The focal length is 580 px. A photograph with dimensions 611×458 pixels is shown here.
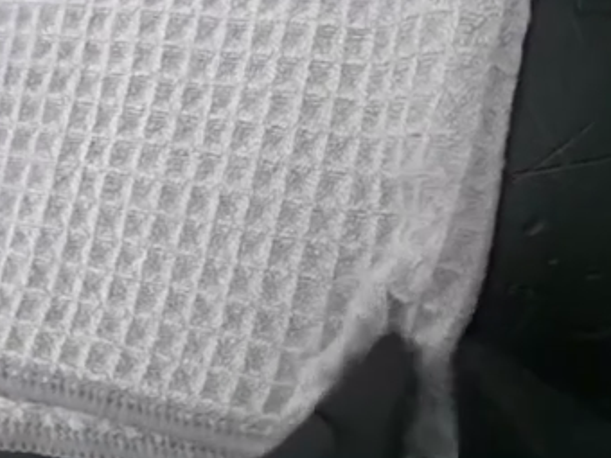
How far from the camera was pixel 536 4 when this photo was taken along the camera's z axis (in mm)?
105

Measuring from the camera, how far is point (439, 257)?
0.338 ft

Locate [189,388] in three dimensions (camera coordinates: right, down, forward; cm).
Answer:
(-2.2, 3.1, 11.6)

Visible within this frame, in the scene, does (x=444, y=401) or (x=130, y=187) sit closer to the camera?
(x=444, y=401)

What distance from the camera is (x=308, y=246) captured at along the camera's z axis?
11.4cm

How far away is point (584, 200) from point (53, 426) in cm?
11.4

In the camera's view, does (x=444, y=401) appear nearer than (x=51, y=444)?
Yes

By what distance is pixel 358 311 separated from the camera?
10.8 cm

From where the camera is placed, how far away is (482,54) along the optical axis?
106 millimetres

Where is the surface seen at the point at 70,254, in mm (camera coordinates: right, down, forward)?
(-49, 6, 129)

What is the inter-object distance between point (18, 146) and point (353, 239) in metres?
0.079

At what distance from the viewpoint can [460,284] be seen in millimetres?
102

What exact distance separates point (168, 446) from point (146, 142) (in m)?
0.062

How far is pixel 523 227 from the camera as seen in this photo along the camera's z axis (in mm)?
101

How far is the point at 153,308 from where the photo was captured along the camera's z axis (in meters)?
0.122

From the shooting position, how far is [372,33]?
0.115 m

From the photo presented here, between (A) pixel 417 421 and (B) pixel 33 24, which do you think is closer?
(A) pixel 417 421

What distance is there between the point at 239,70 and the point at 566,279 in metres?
0.076

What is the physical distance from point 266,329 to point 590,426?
6.4 centimetres

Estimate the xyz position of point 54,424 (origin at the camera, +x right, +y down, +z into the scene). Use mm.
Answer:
(-51, 41, 124)

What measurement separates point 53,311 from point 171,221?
32 millimetres
